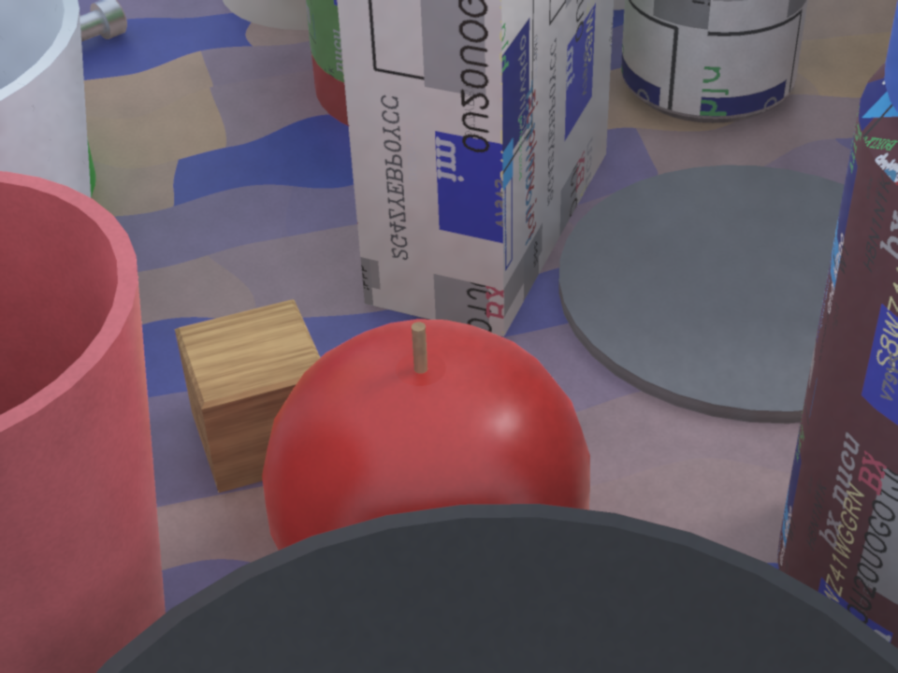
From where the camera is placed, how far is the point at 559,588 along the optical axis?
24.1cm

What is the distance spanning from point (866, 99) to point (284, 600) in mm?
123

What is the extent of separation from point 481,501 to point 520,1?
0.12 metres

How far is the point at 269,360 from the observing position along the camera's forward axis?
1.012 ft

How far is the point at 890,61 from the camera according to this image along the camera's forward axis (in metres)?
0.21

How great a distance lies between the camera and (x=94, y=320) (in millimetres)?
245

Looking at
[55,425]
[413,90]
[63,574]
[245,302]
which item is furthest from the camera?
[245,302]

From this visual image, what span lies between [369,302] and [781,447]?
109 mm

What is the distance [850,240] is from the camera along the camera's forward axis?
0.23 metres

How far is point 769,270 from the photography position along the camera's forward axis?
0.36 m

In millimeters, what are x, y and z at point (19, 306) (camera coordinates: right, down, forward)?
(-76, -5, 252)

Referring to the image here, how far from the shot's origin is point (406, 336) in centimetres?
26.8

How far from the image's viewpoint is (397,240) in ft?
1.14

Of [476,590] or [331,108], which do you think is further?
[331,108]

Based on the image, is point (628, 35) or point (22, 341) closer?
point (22, 341)

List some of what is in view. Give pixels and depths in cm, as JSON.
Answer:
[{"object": "coaster", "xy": [706, 286], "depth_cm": 36.0}]

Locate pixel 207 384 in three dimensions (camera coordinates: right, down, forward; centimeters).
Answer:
(-5.1, 1.0, 30.3)

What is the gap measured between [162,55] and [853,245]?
29.6cm
